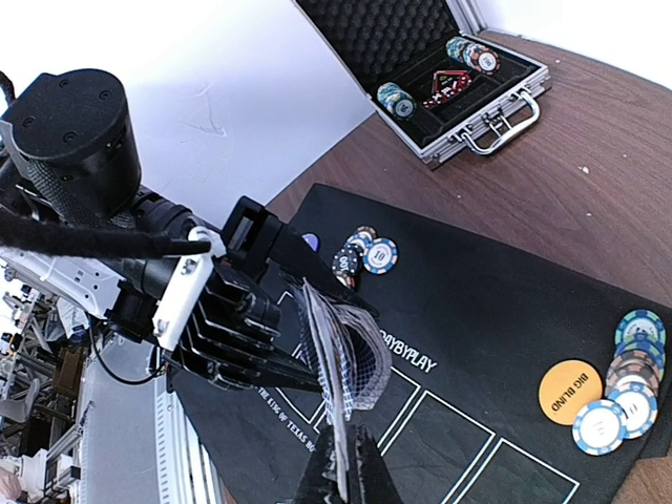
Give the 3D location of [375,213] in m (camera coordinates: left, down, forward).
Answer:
(-0.041, -0.043, 0.425)

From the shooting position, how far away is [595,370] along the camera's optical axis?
0.204m

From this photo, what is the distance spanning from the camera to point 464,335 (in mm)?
285

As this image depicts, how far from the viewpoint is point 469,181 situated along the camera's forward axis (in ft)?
1.232

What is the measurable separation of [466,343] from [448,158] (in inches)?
9.16

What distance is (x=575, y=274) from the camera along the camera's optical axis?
24.9 cm

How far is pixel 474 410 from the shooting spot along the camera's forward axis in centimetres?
24.5

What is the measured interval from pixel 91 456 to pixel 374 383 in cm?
76.8

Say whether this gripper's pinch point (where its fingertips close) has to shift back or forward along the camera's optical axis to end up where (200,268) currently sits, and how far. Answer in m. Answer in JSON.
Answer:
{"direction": "forward", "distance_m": 0.023}

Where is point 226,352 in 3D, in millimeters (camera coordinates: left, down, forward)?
(35, 32, 103)

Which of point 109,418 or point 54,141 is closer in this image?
point 54,141

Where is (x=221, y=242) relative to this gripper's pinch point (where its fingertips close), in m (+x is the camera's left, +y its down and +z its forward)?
(0.049, -0.058, 0.044)

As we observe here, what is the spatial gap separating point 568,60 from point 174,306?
1.752 ft

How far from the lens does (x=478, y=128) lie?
1.272 ft

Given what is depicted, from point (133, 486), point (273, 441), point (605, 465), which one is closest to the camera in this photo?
point (605, 465)

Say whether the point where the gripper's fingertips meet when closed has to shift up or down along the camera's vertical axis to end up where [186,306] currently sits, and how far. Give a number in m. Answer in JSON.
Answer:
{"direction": "up", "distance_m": 0.035}

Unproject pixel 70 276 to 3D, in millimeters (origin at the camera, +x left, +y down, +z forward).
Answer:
(359, 37, 379)

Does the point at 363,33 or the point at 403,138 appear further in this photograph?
the point at 363,33

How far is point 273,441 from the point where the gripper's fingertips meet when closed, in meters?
0.293

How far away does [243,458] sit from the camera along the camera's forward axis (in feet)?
1.114

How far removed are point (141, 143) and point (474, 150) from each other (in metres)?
0.539

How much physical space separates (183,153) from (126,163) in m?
0.496

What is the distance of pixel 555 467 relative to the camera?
18.4 centimetres

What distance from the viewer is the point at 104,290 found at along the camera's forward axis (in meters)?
0.419

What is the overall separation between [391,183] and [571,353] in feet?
0.995

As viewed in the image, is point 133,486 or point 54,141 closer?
point 54,141

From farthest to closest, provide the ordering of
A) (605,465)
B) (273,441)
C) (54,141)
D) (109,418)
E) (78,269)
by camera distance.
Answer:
(109,418)
(78,269)
(273,441)
(605,465)
(54,141)
